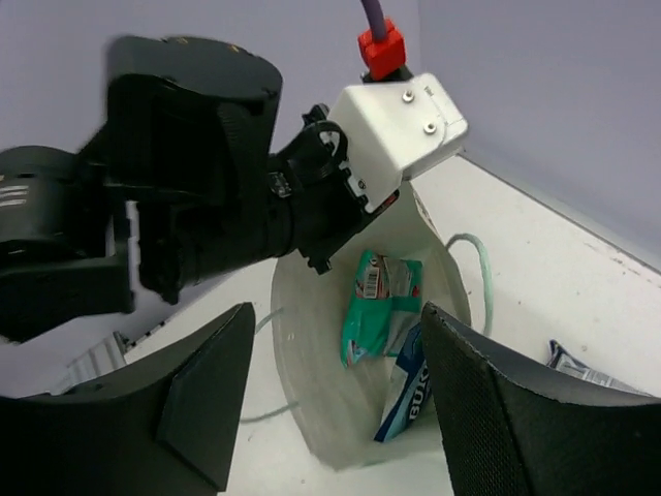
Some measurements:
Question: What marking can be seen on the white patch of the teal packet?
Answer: A barcode.

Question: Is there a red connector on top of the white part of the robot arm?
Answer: Yes, there is.

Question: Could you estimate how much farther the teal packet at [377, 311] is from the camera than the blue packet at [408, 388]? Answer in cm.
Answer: Compared with the blue packet at [408, 388], the teal packet at [377, 311] is farther from the lens by 6.3 cm.

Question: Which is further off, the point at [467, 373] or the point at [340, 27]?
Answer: Out of the point at [467, 373] and the point at [340, 27], the one further from the camera is the point at [340, 27].

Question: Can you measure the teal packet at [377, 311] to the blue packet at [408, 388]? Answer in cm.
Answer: The distance separating the teal packet at [377, 311] and the blue packet at [408, 388] is roughly 9.5 cm.

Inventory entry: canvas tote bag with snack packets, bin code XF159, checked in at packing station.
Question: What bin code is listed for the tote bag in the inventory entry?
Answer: The bin code listed for the tote bag is XF159.

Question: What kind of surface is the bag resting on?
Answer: A plain white surface.

